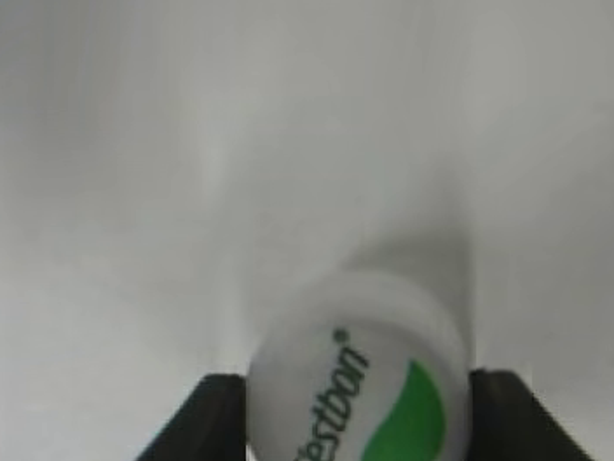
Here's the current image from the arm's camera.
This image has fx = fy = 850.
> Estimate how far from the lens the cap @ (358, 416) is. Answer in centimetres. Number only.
11.2
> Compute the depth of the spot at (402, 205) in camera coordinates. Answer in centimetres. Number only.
11.5
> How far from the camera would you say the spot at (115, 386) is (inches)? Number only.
5.1
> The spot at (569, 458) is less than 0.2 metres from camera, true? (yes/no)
Yes
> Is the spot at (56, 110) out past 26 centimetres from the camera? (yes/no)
No
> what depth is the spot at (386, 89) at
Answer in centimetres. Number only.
11.1
